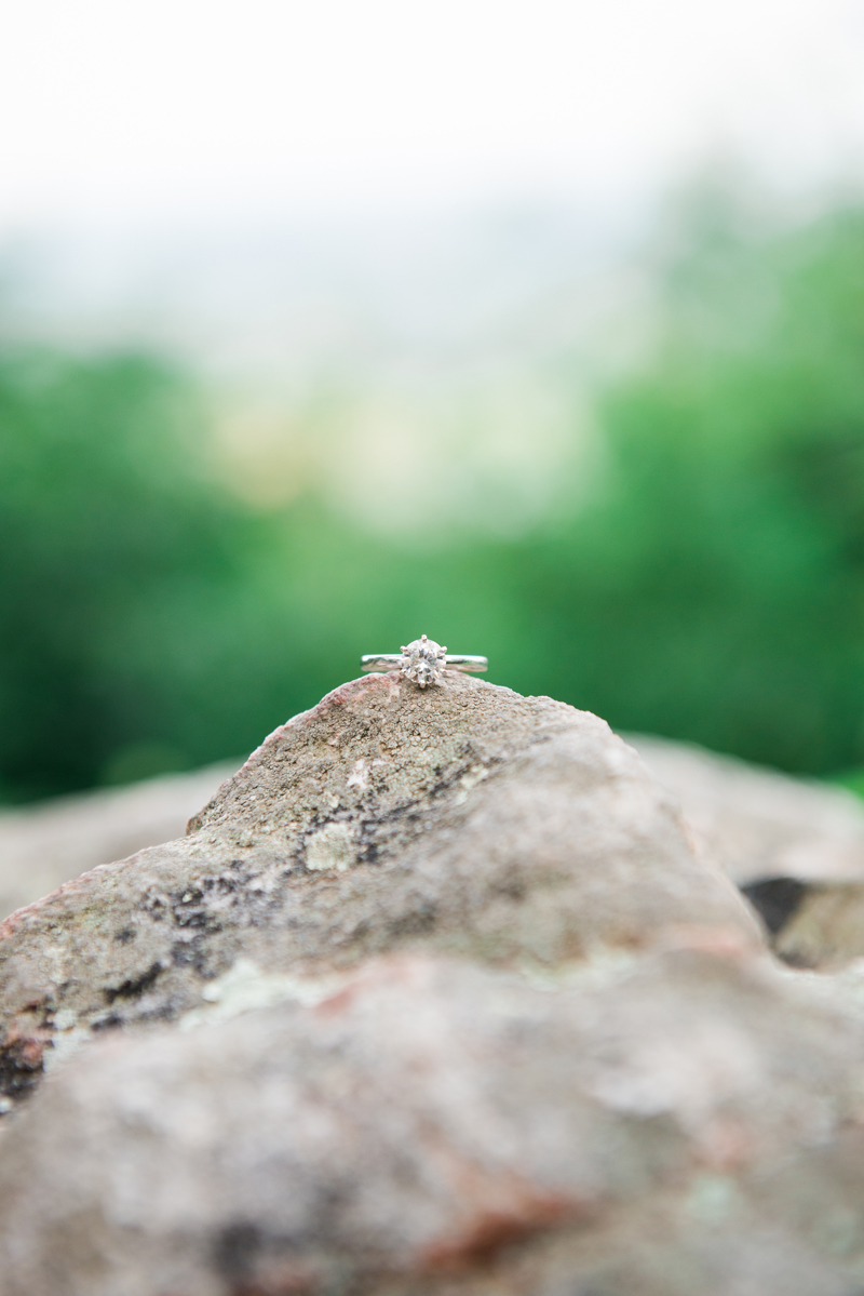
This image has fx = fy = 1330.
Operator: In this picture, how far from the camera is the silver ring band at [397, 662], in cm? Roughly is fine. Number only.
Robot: 19
